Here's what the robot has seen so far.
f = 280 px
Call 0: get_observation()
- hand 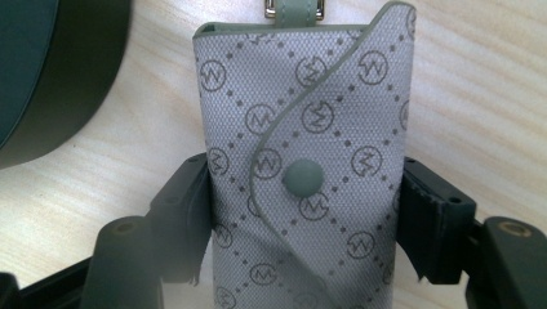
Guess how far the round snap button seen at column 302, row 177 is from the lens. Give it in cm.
Somewhere near 7.0 cm.
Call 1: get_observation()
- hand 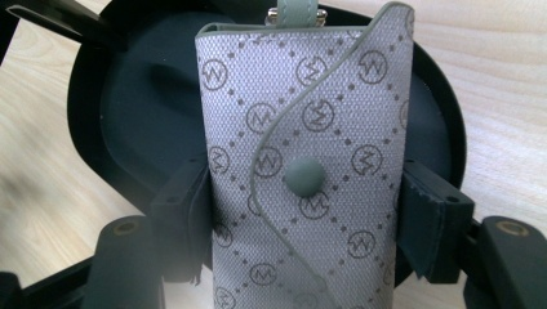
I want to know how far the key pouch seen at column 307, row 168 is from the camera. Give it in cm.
The camera is 7.2 cm from the key pouch seen at column 307, row 168.
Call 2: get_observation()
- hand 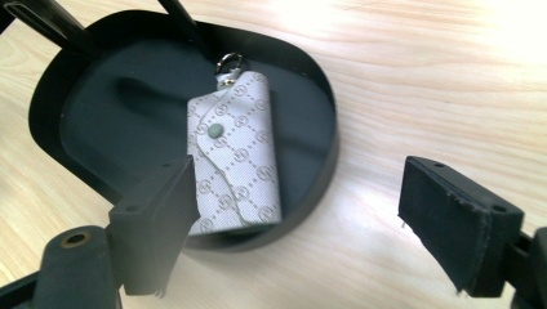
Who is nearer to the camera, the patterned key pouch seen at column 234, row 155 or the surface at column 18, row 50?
That's the patterned key pouch seen at column 234, row 155.
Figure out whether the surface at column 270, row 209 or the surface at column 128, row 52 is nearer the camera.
The surface at column 270, row 209 is closest.
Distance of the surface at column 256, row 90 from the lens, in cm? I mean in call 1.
7.0 cm or so.
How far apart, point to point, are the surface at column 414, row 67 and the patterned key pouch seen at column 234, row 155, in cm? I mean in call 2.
They're about 13.6 cm apart.
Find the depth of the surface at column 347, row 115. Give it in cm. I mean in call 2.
Estimated at 19.2 cm.
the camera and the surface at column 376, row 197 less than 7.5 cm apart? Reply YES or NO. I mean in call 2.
NO
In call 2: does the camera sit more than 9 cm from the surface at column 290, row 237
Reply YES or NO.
YES
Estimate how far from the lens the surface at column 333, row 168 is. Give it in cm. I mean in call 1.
Roughly 7.3 cm from the viewpoint.
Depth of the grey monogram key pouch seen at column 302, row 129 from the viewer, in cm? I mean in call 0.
Looks like 6.8 cm.
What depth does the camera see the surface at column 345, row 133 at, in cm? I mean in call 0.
That's 6.8 cm.
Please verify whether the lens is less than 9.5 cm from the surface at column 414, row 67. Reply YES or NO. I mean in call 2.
NO
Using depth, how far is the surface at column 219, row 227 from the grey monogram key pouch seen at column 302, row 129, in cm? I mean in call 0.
Straight line: 3.7 cm.
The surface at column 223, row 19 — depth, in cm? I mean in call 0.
I'd estimate 9.6 cm.
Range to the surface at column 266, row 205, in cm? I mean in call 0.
I'd say 7.4 cm.
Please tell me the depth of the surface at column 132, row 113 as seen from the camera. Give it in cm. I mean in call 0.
Somewhere near 10.5 cm.
